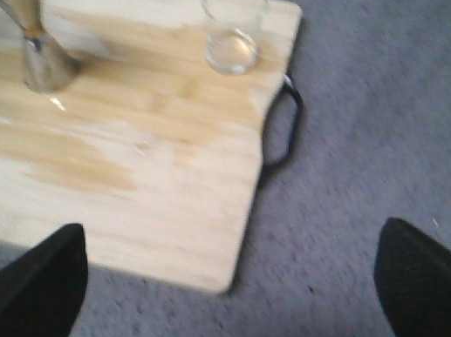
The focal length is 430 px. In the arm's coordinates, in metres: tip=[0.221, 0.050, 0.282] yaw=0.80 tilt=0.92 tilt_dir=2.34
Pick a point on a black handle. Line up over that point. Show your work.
Black handle: at (270, 166)
Where the gripper would land: (230, 335)
Error right in the picture ~ 0.031 m
Error up in the picture ~ 0.111 m
Picture right, in the arm's axes = (cos(yaw), sin(yaw)) = (cos(0.80), sin(0.80)) = (0.697, 0.717)
Picture up, in the arm's axes = (-sin(yaw), cos(yaw)) = (-0.717, 0.697)
Move = error right * picture right + error up * picture up = 0.031 * (0.697, 0.717) + 0.111 * (-0.717, 0.697) = (-0.058, 0.100) m
Goal = tip + move = (0.221, 0.050) + (-0.058, 0.100) = (0.163, 0.150) m
Length of the move = sqrt((-0.058)**2 + 0.100**2) = 0.116 m
Lined up to begin with (within 0.02 m)? 0.116 >= 0.02, so no
